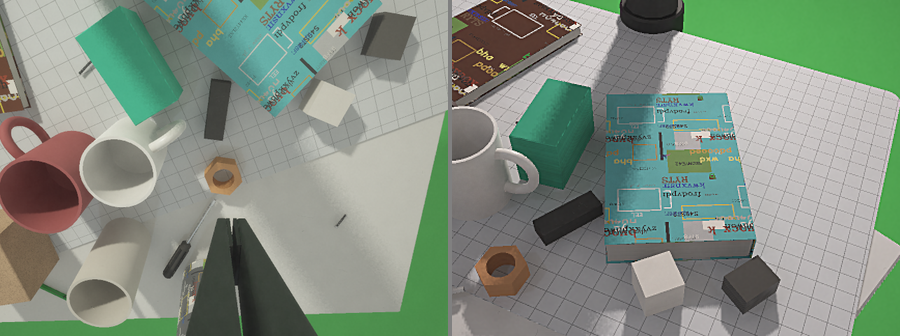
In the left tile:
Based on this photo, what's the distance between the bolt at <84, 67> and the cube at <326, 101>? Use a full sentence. The vector from the bolt at <84, 67> to the cube at <326, 101> has a length of 0.252 metres.
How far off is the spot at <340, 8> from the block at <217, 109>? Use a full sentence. Measured in 3D, the distance from the block at <217, 109> to the spot at <340, 8> is 0.144 metres.
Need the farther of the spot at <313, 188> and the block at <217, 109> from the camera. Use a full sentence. Given the spot at <313, 188> and the block at <217, 109>, the farther one from the lens is the spot at <313, 188>.
